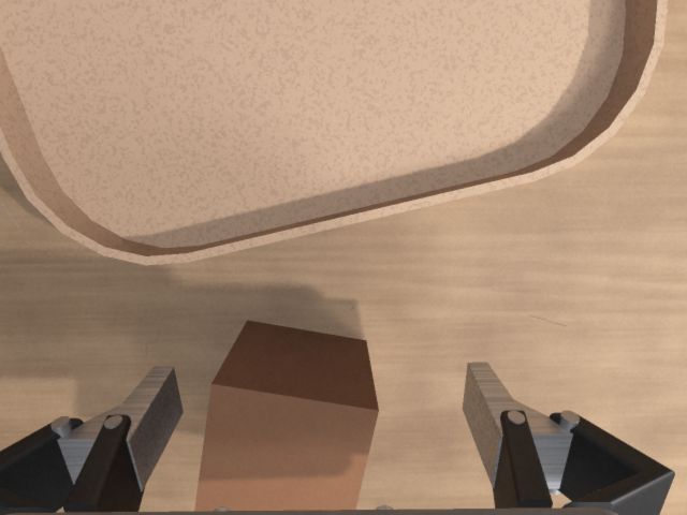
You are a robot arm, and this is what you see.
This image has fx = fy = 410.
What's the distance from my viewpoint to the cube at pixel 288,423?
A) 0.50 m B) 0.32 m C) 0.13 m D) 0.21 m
C)
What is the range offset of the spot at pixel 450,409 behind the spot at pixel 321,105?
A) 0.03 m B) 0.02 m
A)
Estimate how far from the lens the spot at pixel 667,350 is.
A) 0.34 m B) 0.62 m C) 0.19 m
C)
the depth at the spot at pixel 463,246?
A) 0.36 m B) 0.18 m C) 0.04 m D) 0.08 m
B)
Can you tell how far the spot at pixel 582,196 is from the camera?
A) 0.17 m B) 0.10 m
A)
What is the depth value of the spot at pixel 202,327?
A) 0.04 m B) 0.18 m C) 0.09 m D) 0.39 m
B)
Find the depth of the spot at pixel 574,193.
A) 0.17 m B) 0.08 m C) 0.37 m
A)
